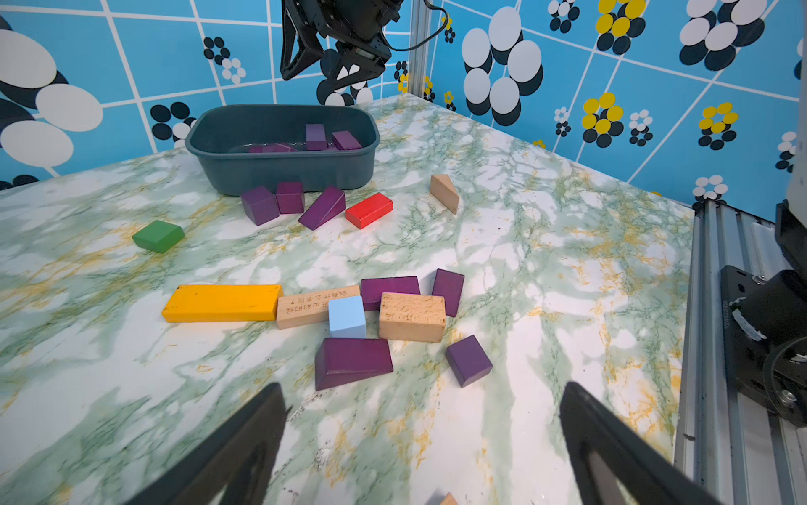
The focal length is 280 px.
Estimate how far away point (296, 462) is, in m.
0.195
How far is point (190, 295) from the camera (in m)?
0.259
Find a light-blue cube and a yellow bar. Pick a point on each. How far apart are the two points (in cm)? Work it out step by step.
Light-blue cube: at (346, 309), depth ≈ 25.1 cm
Yellow bar: at (197, 304), depth ≈ 25.4 cm
Difference in the image plane ≈ 13.5 cm
Depth difference = 25.4 - 25.1 = 0.3 cm
Total distance = √(difference in the image plane² + depth difference²) = √(13.5² + 0.3²) = 13.5 cm
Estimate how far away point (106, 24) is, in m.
0.361
